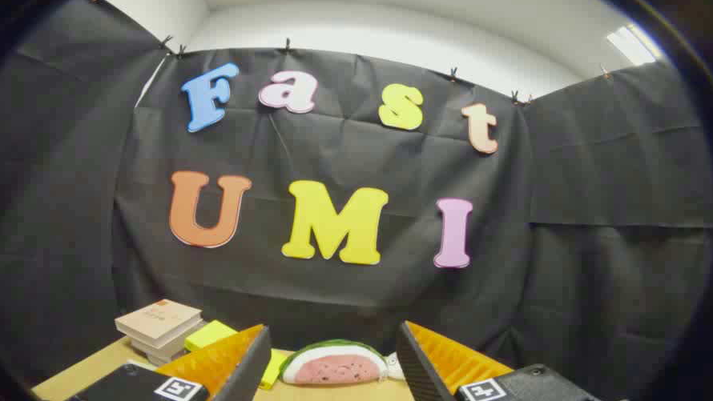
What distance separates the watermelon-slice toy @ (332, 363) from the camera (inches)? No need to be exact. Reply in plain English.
Measured from the camera, the watermelon-slice toy @ (332, 363) is 21 inches away.
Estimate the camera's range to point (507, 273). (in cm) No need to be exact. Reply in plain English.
The depth of point (507, 273) is 98 centimetres.
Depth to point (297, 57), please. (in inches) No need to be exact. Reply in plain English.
Along the camera's viewing axis, point (297, 57) is 39 inches out.
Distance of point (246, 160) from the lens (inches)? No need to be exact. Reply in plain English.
Point (246, 160) appears at a camera distance of 35 inches.
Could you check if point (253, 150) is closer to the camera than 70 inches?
Yes.
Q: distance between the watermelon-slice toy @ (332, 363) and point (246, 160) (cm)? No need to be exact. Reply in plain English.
The direct distance between the watermelon-slice toy @ (332, 363) and point (246, 160) works out to 82 centimetres.
